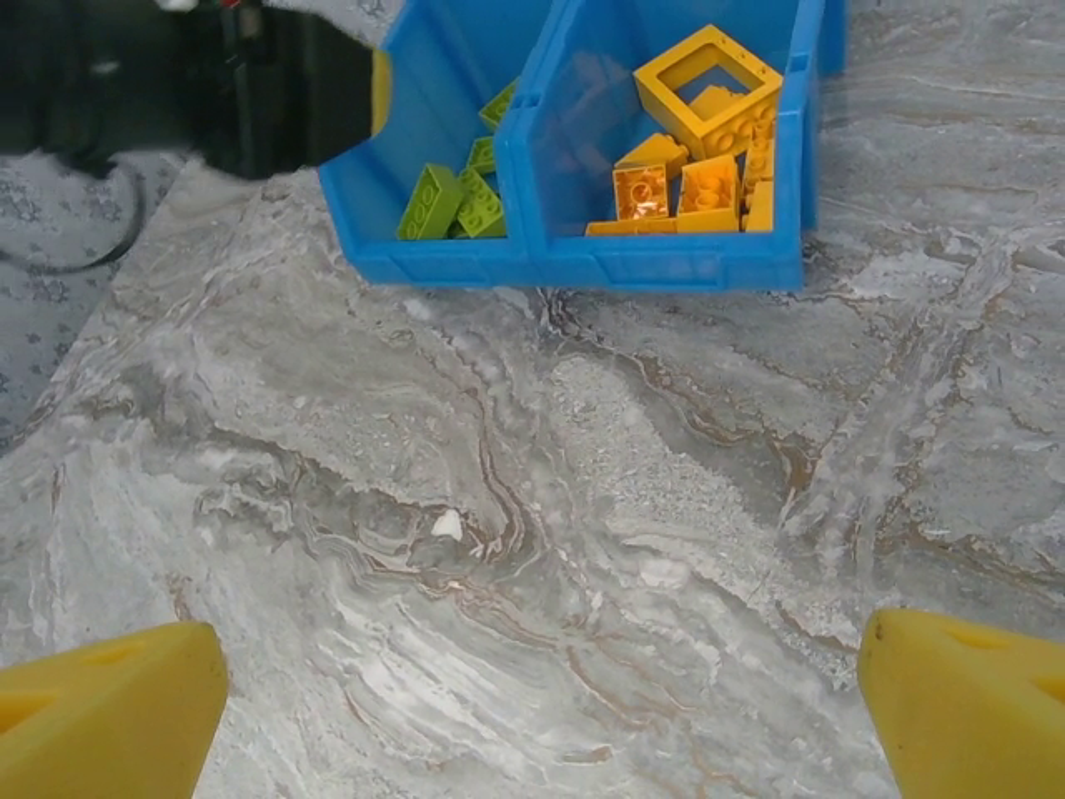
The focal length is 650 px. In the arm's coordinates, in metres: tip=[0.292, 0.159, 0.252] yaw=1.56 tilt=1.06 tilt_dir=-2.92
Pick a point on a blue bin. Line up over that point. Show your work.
Blue bin: at (574, 50)
Where the gripper would land: (757, 756)
Offset right in the picture ≈ -0.019 m
Offset up in the picture ≈ 0.371 m
Picture right, in the arm's axes = (cos(yaw), sin(yaw)) = (cos(1.56), sin(1.56)) = (0.011, 1.000)
Picture up, in the arm's axes = (-sin(yaw), cos(yaw)) = (-1.000, 0.011)
Move = offset right × picture right + offset up × picture up = -0.019 × (0.011, 1.000) + 0.371 × (-1.000, 0.011) = (-0.371, -0.015) m
New position = tip + move = (0.292, 0.159) + (-0.371, -0.015) = (-0.079, 0.144) m
Distance to move = √((-0.371)² + (-0.015)²) = 0.371 m
Already lined up (within 0.02 m)? 0.371 ≥ 0.02, so no
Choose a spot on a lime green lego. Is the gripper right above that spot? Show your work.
Lime green lego: at (435, 203)
Where the gripper would land: (757, 756)
Offset right in the picture ≈ -0.140 m
Offset up in the picture ≈ 0.337 m
Picture right, in the arm's axes = (cos(yaw), sin(yaw)) = (cos(1.56), sin(1.56)) = (0.011, 1.000)
Picture up, in the arm's axes = (-sin(yaw), cos(yaw)) = (-1.000, 0.011)
Move = offset right × picture right + offset up × picture up = -0.140 × (0.011, 1.000) + 0.337 × (-1.000, 0.011) = (-0.339, -0.136) m
New position = tip + move = (0.292, 0.159) + (-0.339, -0.136) = (-0.047, 0.023) m
Distance to move = √((-0.339)² + (-0.136)²) = 0.365 m
Lined up (within 0.02 m)? 0.365 ≥ 0.02, so no
